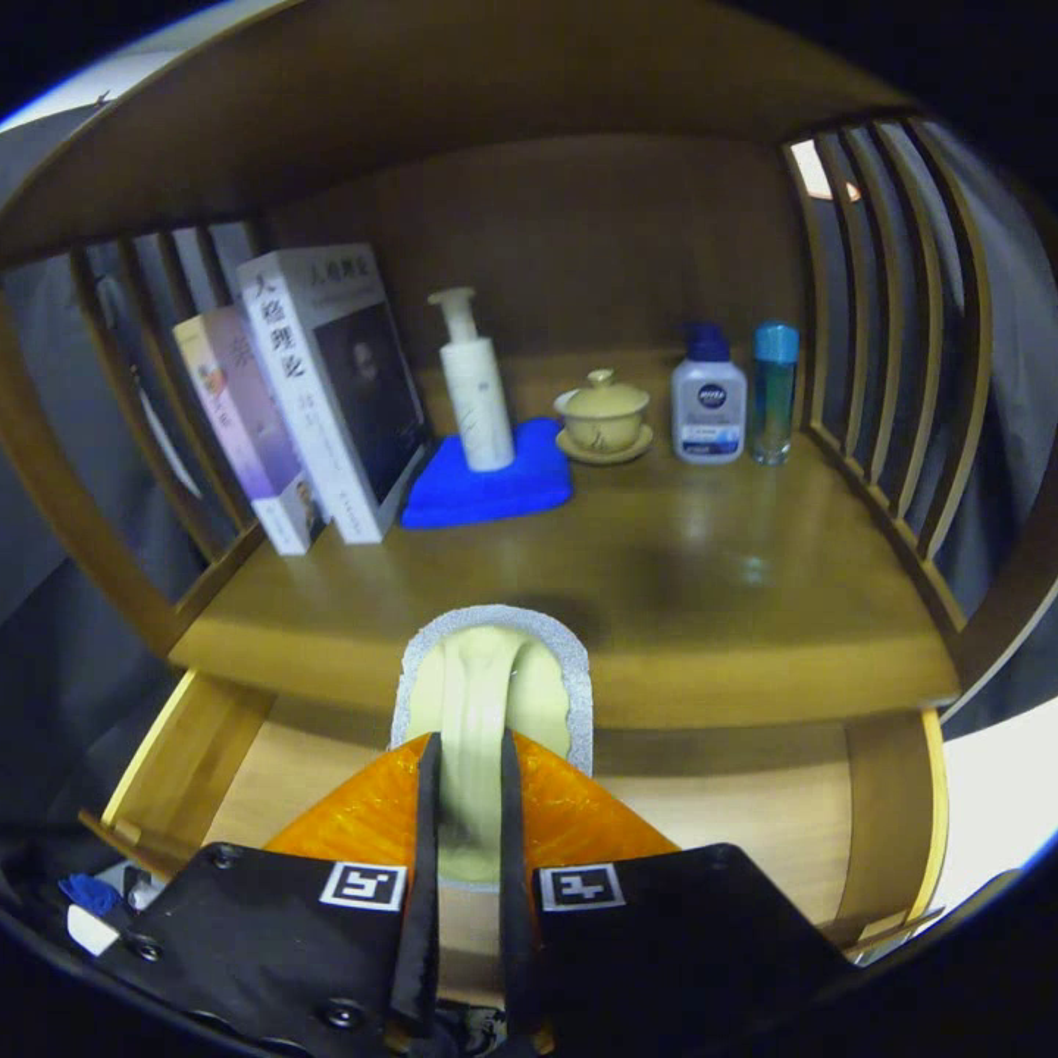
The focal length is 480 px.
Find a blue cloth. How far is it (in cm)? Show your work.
Pixel: (460, 497)
Endpoints: (411, 491), (567, 459)
Apparent size = sqrt((567 - 411)**2 + (491 - 459)**2) = 159 px
Physical size ~ 13.2 cm
Distance from the camera = focal length * physical size / apparent size = 480 * 13.2 / 159 = 39.8 cm
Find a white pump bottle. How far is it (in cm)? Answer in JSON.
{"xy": [473, 384], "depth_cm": 36.5}
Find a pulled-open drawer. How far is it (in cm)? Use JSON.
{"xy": [819, 795], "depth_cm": 22.3}
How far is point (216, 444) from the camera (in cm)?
36.7
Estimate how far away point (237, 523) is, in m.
0.401
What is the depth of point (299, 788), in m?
0.326
